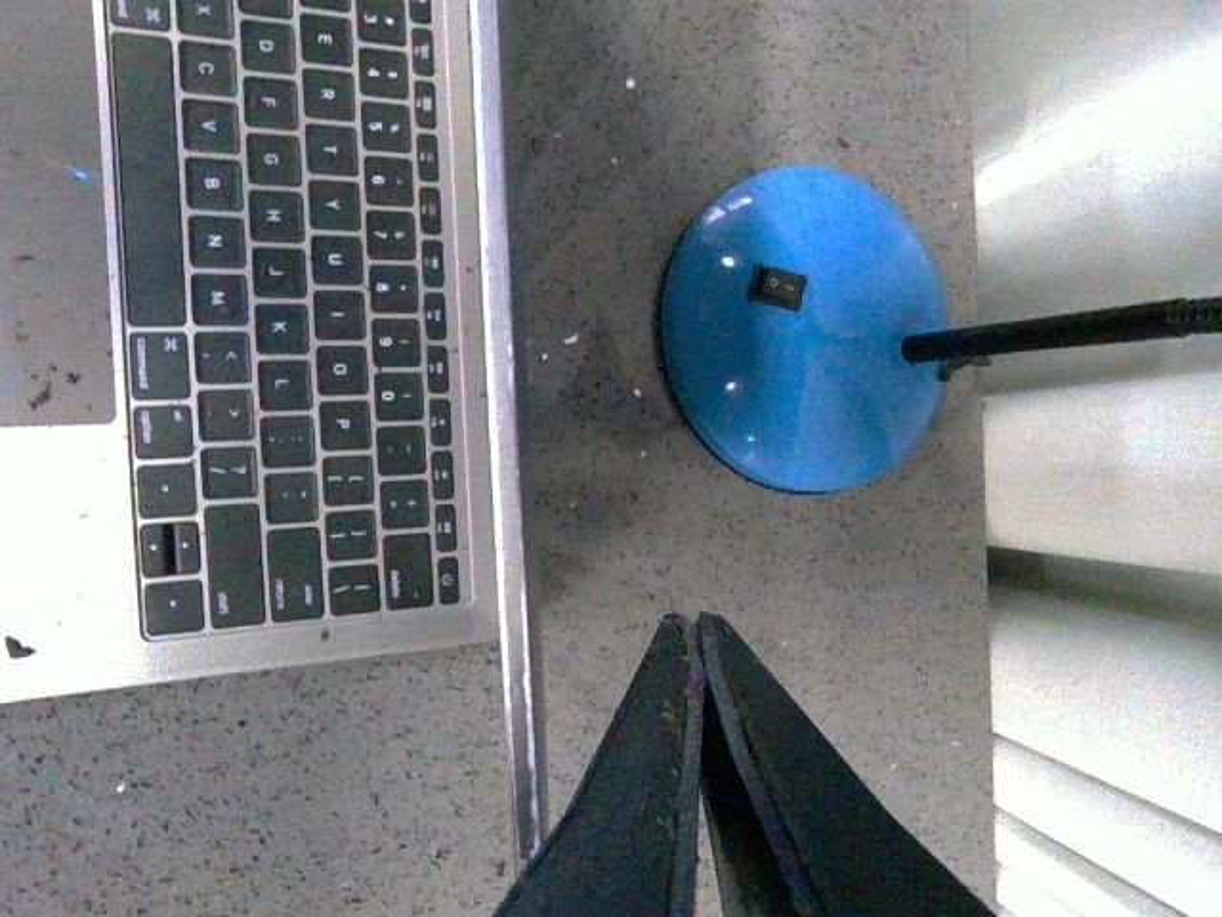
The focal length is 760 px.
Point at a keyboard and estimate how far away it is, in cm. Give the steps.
Location: (289, 287)
Edge pixels: (125, 321), (451, 303)
Size in pixels = √((451 - 125)² + (321 - 303)²) = 326 px
Real size ≈ 10.4 cm
Depth = focal length · real size / size in pixels = 760 · 10.4 / 326 = 24.2 cm
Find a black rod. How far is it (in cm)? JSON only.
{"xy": [1070, 335], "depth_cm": 24.5}
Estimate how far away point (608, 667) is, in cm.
30.3
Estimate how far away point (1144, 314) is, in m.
0.22
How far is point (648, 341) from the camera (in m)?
0.31
